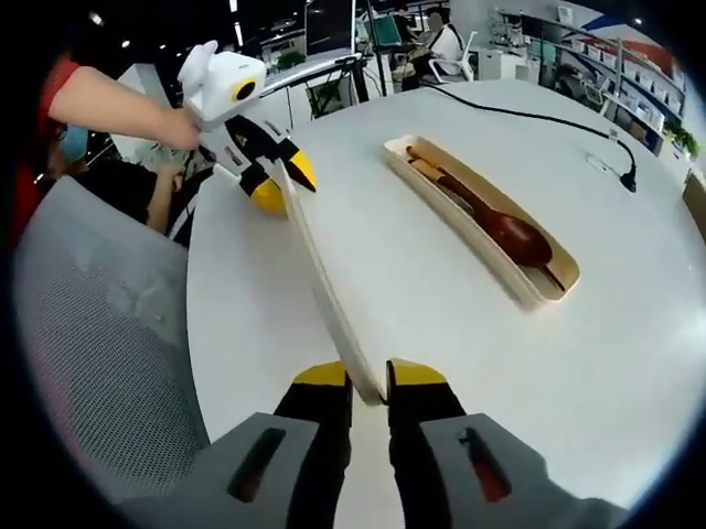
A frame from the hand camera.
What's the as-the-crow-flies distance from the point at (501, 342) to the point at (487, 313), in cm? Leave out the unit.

2.3

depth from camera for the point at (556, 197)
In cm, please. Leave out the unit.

19.3

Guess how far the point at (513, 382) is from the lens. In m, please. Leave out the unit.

0.112

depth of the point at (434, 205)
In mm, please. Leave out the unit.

212

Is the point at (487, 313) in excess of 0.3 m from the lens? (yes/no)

No.

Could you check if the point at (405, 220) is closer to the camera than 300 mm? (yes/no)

Yes.

